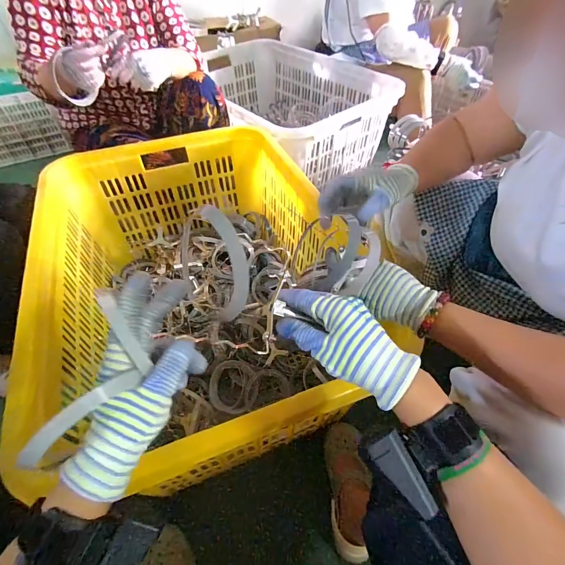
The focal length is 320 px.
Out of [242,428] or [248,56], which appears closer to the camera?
[242,428]

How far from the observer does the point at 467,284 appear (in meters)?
0.618

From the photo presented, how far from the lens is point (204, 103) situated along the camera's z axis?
970 millimetres

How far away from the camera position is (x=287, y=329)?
0.310m

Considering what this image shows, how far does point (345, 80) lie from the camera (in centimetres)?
137.5

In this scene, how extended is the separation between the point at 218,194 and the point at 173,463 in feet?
2.765

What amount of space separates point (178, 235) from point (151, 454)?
2.649ft

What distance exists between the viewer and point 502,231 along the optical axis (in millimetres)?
526

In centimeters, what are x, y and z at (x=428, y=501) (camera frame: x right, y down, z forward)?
(11.3, 16.9, 24.9)

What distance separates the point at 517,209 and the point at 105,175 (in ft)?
3.124

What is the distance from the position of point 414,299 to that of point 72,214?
33.34 inches

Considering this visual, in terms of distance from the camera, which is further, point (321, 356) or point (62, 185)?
point (62, 185)

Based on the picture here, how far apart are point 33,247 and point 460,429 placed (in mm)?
732

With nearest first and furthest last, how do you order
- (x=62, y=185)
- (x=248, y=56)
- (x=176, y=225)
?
(x=62, y=185)
(x=176, y=225)
(x=248, y=56)

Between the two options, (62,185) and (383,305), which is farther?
(62,185)

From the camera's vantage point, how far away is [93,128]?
107.1 cm

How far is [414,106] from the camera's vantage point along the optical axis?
1335mm

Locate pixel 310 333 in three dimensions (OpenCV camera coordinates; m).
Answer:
(0.026, 0.048, 0.301)

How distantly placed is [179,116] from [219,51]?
2.275 feet

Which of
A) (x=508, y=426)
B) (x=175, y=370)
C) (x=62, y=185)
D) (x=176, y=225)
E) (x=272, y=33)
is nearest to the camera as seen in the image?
(x=175, y=370)

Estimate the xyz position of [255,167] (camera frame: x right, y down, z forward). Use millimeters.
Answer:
(-84, -361, 1017)

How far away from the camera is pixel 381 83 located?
4.175ft

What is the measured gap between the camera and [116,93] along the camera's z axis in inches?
41.19
